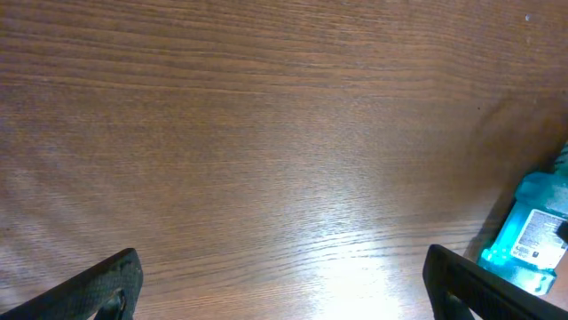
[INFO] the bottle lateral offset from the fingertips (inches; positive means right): +10.5
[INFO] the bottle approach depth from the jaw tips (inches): 6.7
